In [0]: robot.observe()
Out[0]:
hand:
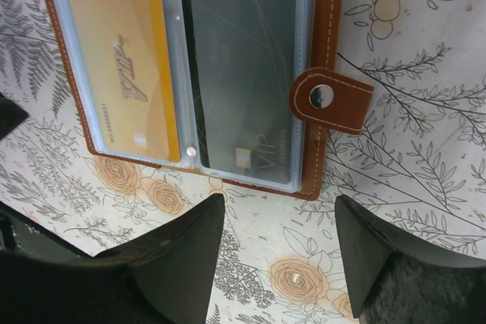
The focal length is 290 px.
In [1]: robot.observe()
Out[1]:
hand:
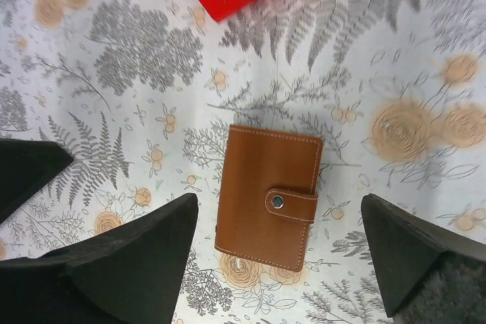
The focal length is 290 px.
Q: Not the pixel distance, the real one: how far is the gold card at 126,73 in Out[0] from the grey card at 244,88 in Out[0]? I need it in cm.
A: The Euclidean distance from the gold card at 126,73 in Out[0] to the grey card at 244,88 in Out[0] measures 6.9 centimeters.
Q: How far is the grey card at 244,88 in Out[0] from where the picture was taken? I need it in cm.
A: The z-distance from the camera to the grey card at 244,88 in Out[0] is 13.5 centimeters.
